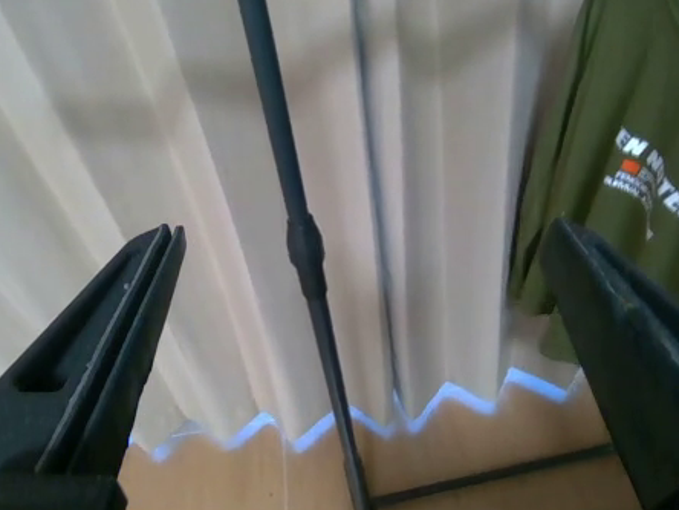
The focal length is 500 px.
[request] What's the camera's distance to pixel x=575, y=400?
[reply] Roughly 115.1 centimeters from the viewpoint.
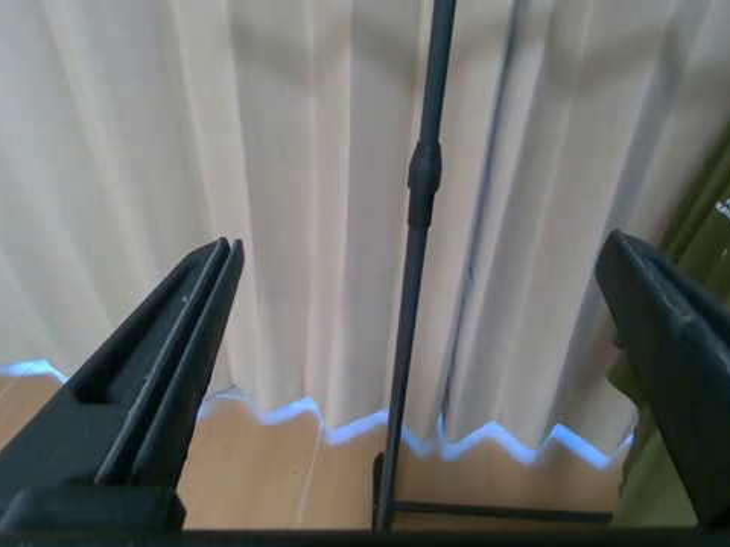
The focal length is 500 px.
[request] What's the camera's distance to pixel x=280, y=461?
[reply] Roughly 109.9 centimeters from the viewpoint.
